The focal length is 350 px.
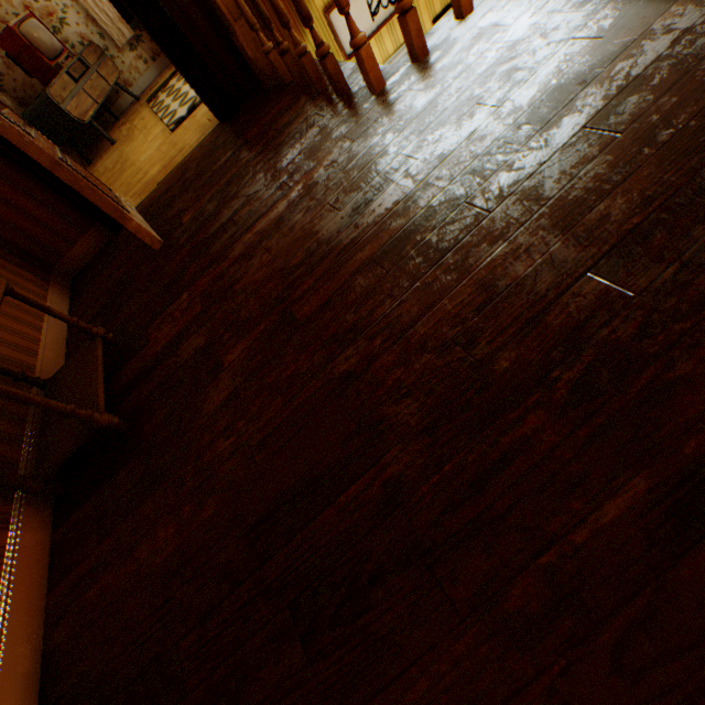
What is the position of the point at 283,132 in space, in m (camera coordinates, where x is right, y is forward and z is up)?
(-0.50, 2.54, 1.59)

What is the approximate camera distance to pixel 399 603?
0.85 meters

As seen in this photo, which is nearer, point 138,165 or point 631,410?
point 631,410

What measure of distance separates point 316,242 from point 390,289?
572mm

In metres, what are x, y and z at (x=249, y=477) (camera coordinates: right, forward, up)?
(-0.36, 1.25, -0.44)

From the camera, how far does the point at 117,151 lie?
17.9 feet

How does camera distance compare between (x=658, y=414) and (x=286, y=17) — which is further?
(x=286, y=17)

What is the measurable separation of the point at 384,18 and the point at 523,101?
304 centimetres

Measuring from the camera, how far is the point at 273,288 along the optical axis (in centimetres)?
171

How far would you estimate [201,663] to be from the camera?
1021 mm

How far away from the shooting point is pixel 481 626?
75 cm

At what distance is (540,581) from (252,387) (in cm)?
113

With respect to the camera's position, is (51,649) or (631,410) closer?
(631,410)

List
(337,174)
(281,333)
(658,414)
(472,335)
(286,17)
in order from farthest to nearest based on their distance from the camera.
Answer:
(286,17) → (337,174) → (281,333) → (472,335) → (658,414)

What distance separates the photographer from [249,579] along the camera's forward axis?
1.07m

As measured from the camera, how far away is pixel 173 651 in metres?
1.08

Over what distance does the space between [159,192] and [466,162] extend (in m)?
3.11

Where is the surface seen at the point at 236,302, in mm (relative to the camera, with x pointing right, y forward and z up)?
(-599, 1816, 258)

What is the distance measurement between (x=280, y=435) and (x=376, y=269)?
742 millimetres

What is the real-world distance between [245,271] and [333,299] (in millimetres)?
710

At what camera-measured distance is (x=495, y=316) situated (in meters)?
1.07

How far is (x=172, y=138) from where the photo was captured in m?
4.11

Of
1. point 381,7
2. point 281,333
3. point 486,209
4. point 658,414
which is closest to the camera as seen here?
point 658,414
